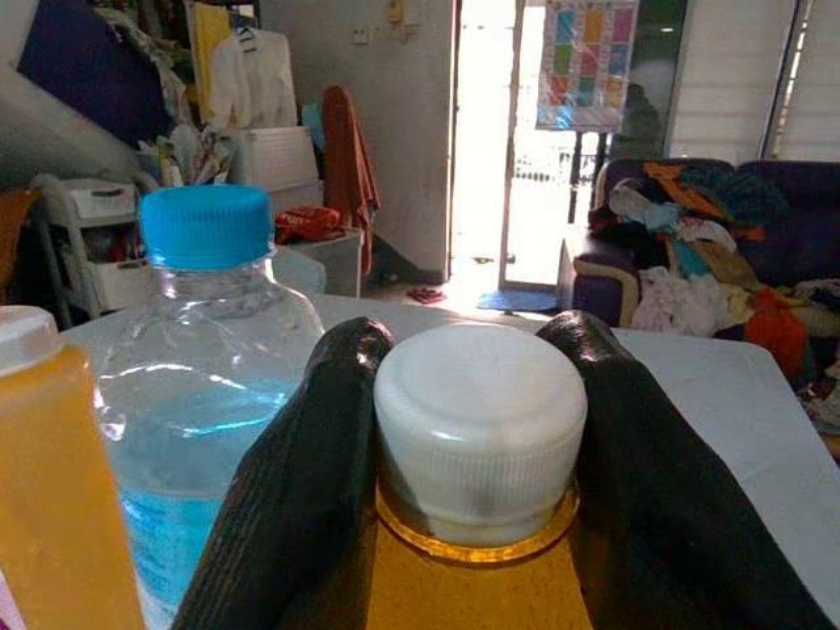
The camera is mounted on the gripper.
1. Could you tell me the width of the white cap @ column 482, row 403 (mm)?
roughly 24 mm
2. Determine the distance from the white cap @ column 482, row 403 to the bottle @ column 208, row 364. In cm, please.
roughly 8.6 cm
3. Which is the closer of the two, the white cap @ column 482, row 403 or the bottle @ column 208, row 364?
the white cap
